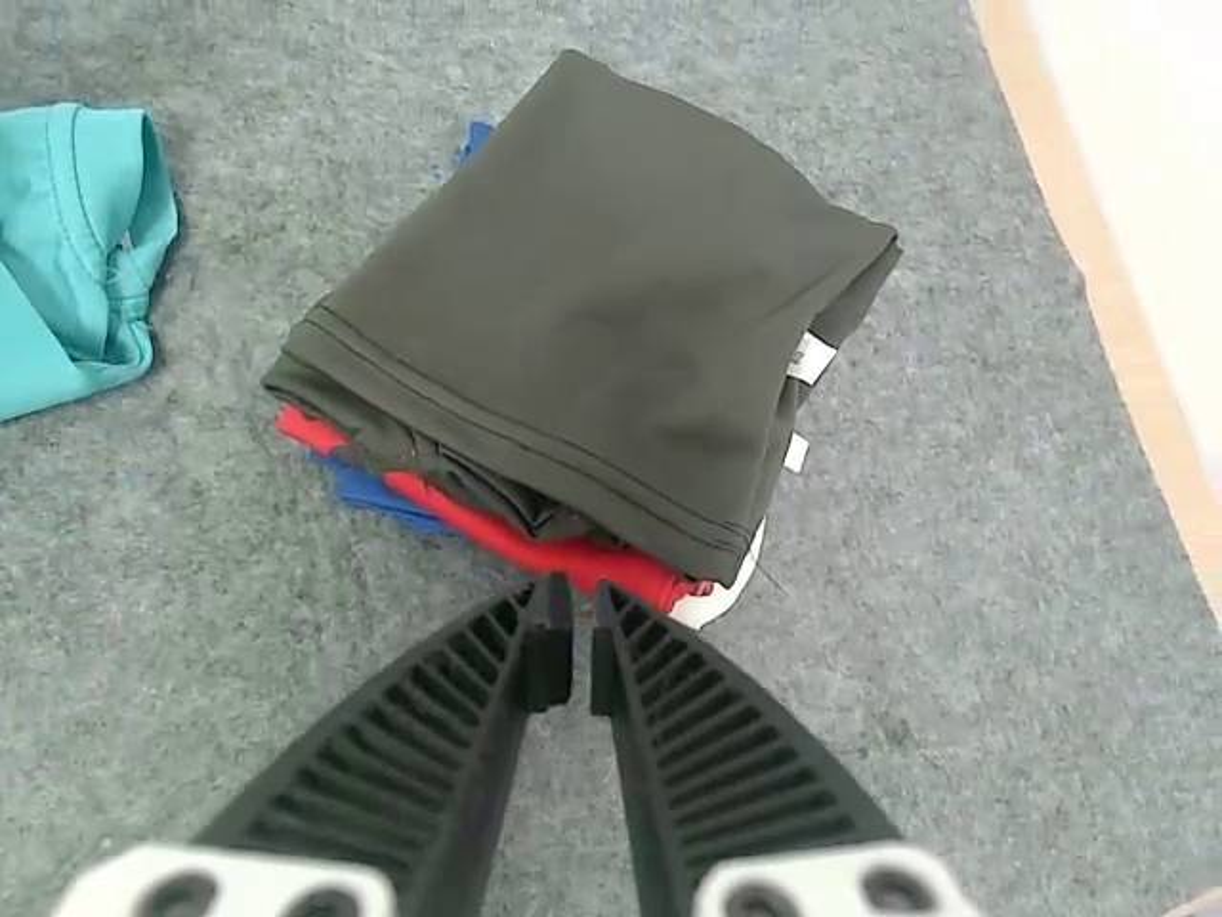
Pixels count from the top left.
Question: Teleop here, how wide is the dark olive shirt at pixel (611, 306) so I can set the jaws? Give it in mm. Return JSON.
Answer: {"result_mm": 142}

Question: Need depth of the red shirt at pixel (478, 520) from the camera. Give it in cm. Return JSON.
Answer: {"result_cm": 28.3}

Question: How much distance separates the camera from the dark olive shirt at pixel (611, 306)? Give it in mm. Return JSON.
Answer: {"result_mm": 279}

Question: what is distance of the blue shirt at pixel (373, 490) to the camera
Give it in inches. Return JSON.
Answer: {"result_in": 11.6}

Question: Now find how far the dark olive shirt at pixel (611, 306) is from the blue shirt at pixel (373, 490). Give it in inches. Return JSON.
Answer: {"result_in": 4.0}

